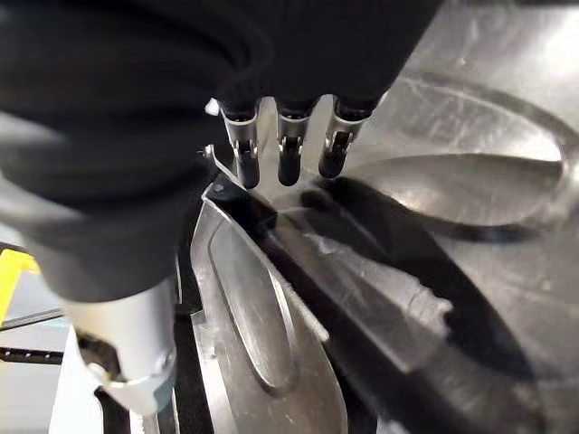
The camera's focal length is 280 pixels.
(1) What's the depth of the point at [492, 34] in this frame?
Solution: 12.5 centimeters
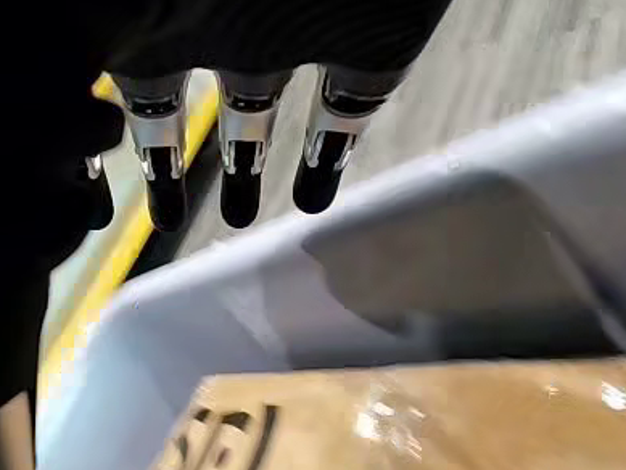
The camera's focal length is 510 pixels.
(2) What's the depth of the point at [250, 20] in this frame?
Solution: 7.4 centimeters
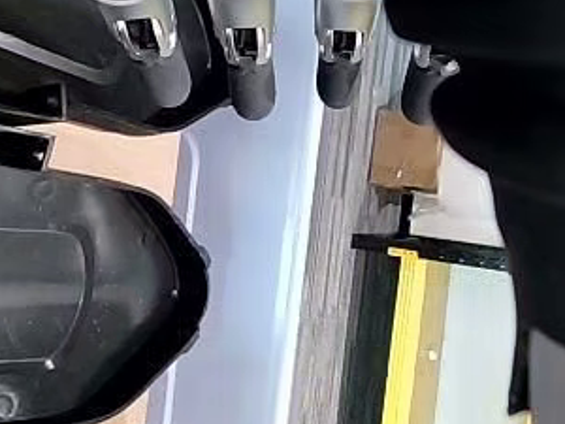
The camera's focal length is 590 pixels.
(3) What's the depth of the point at [110, 55] in this frame?
Solution: 31.6 centimeters
